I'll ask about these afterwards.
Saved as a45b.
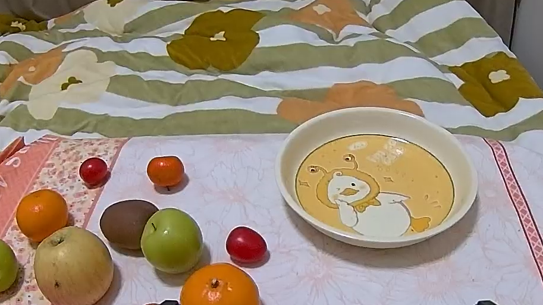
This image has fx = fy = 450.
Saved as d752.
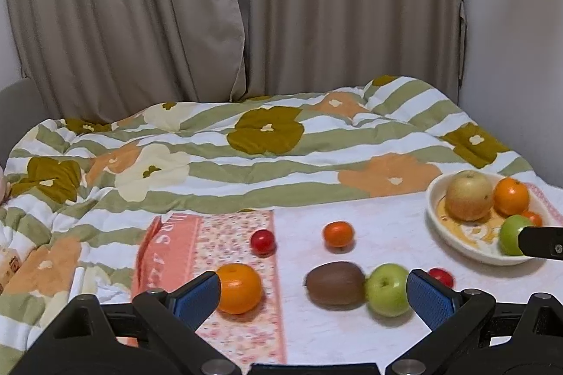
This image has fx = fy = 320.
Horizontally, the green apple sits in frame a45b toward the left.
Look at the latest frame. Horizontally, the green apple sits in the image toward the right.
